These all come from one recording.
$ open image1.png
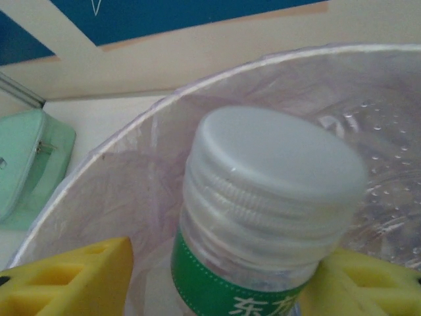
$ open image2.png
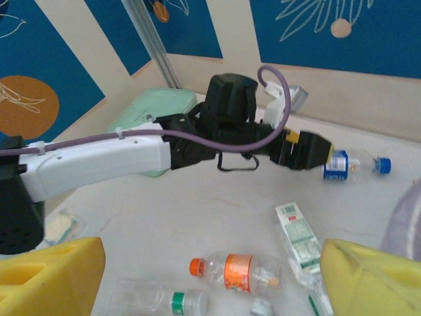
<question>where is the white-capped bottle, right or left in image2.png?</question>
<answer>left</answer>
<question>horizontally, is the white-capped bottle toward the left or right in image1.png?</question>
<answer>right</answer>
